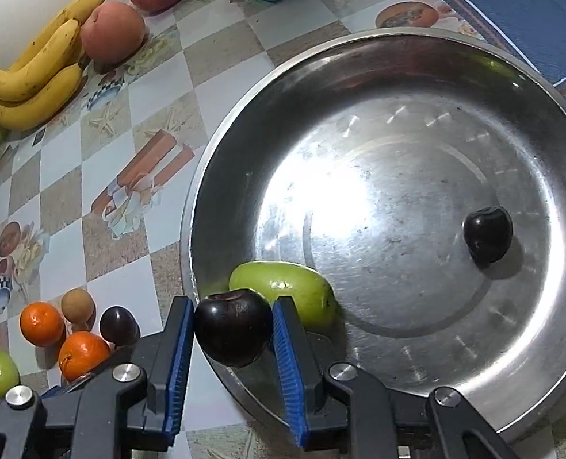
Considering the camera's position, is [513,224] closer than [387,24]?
Yes

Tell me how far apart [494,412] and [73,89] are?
0.47 metres

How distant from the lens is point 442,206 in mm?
181

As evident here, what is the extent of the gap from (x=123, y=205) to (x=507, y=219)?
25.9 centimetres

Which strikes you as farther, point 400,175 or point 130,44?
point 130,44

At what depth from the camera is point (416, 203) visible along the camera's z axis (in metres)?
0.19

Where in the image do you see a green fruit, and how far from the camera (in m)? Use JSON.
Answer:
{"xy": [289, 285], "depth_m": 0.161}

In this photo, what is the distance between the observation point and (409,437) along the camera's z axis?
71 millimetres

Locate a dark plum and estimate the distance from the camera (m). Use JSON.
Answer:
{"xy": [486, 227], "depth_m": 0.149}

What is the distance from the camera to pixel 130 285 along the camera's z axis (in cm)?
23.0

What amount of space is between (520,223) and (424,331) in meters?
0.08

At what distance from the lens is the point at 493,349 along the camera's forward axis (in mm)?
149

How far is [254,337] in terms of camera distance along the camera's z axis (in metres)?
0.12

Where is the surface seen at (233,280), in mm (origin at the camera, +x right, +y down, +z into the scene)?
(-25, 26, 178)

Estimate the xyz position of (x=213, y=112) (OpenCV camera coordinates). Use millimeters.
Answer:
(-51, -88, 252)

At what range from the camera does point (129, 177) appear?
263mm

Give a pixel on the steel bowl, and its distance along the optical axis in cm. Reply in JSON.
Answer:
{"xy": [402, 177], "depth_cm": 19.4}

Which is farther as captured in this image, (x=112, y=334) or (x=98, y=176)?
(x=98, y=176)

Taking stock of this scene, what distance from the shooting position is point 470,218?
0.16 meters

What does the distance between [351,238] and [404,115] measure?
3.35 inches
